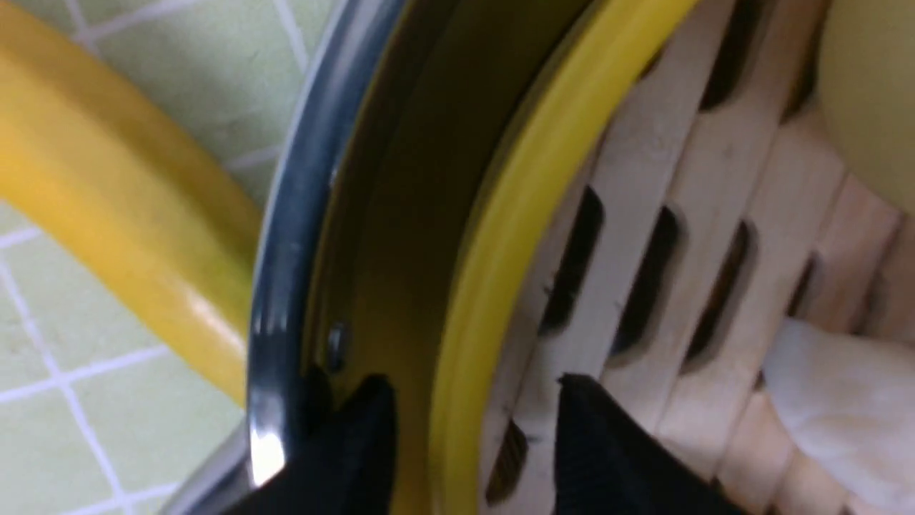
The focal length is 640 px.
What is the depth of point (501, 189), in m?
0.081
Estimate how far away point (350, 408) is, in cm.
10.0
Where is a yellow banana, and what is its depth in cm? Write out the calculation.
Pixel: (112, 179)
Edges: (74, 255), (182, 132)
Size in the image = √((182 − 74)² + (255 − 132)²) = 164 px
Real size ≈ 3.2 cm
Distance = focal length × real size ÷ size in the image = 640 × 3.2 ÷ 164 = 12.5 cm
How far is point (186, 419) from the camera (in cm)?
17.0
